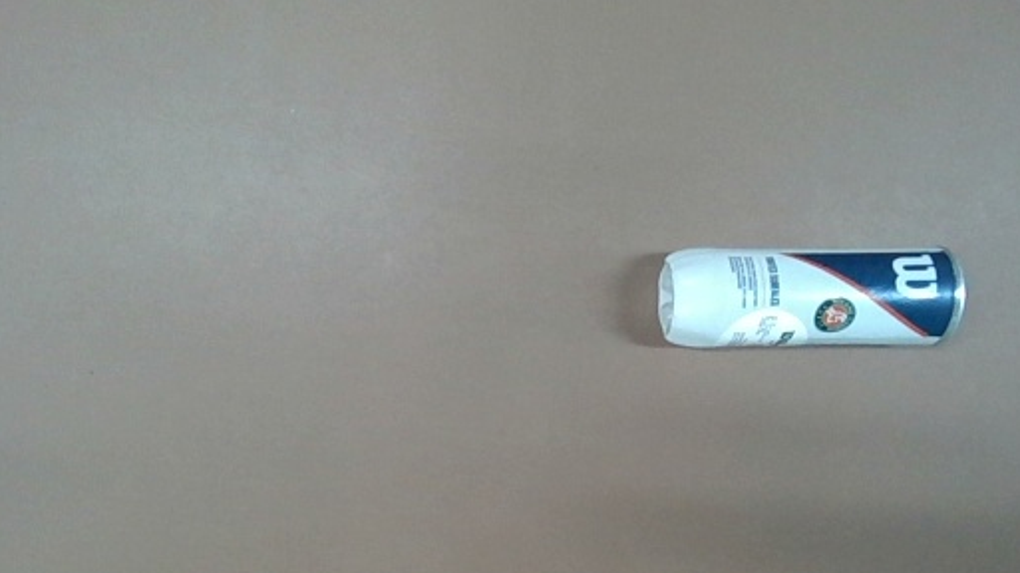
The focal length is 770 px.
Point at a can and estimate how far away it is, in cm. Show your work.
Location: (720, 299)
Endpoints: (810, 250), (811, 346)
Size in pixels = √((811 - 810)² + (346 - 250)²) = 96 px
Physical size ≈ 7.1 cm
Depth = focal length × physical size / size in pixels = 770 × 7.1 / 96 = 56.9 cm
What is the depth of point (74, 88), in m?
0.60
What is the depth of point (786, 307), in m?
0.56
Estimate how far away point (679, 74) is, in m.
0.61
